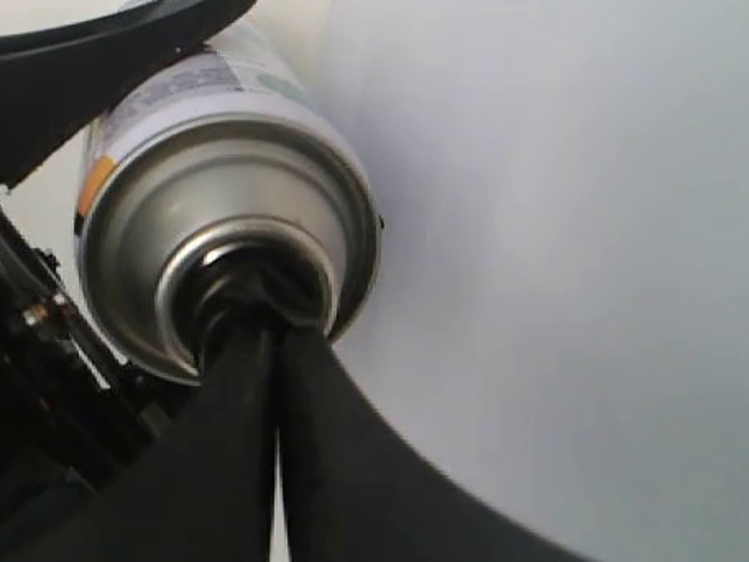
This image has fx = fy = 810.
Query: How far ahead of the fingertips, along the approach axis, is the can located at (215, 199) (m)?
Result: approx. 0.044 meters
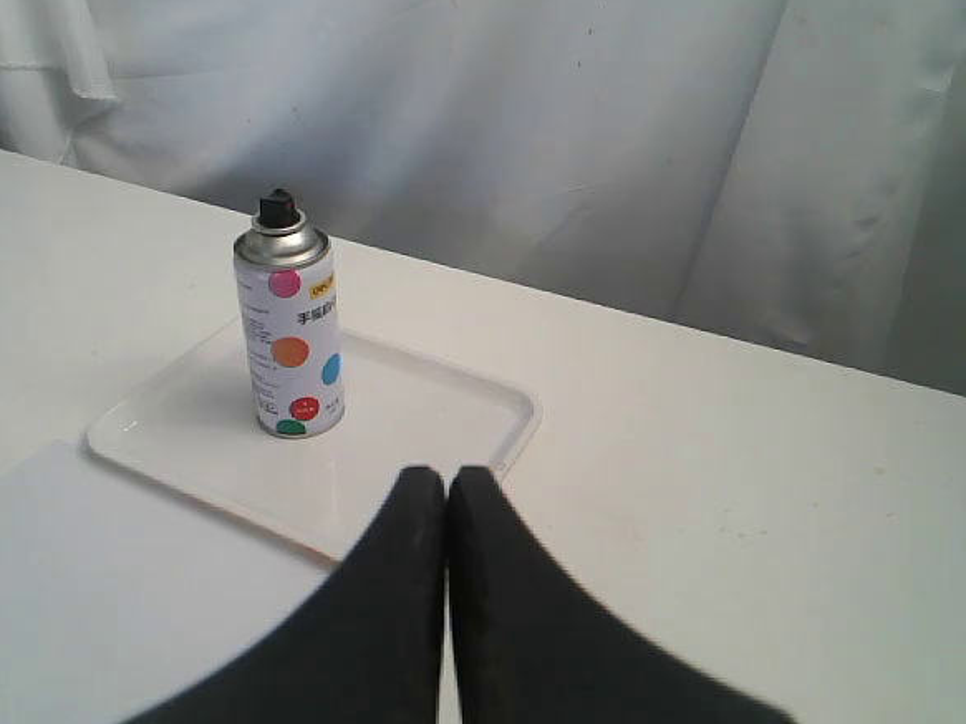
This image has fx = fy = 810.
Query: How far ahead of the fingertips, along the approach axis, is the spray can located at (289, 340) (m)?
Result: approx. 0.358 meters
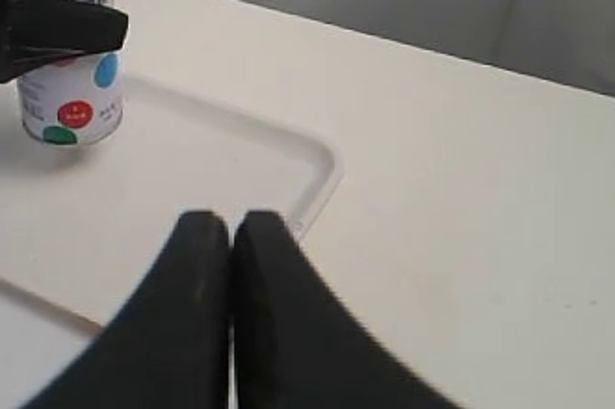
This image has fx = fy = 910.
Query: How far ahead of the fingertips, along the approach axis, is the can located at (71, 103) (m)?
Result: approx. 0.365 meters
